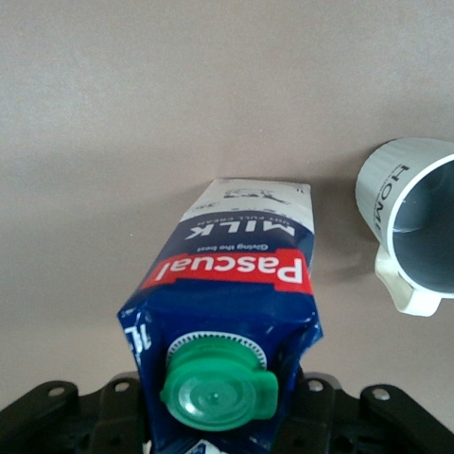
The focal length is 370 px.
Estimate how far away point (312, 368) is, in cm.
34.1
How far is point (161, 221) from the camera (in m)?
0.299
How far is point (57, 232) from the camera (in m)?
0.306
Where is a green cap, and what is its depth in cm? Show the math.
Pixel: (218, 388)
Endpoints: (166, 372), (277, 400)
Apparent span = √((277 - 166)² + (400 - 372)²) = 114 px
Actual span ≈ 3.2 cm
Depth = focal length × actual span / apparent span = 370 × 3.2 / 114 = 10.4 cm
